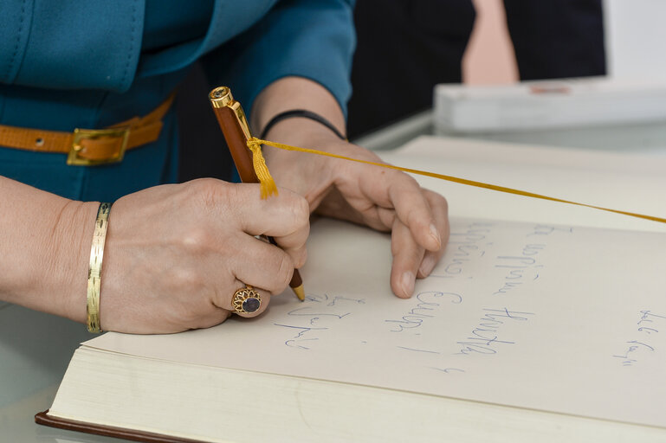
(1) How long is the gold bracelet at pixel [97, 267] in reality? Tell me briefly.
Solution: Maybe 6.3 cm.
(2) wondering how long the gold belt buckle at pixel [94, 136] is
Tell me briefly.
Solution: My estimate is 4.2 cm.
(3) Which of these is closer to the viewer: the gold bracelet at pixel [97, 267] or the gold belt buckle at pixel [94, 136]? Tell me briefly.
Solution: That's the gold bracelet.
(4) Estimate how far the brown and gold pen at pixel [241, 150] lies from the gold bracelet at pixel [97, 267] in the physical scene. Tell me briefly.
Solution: Just about 9.1 cm.
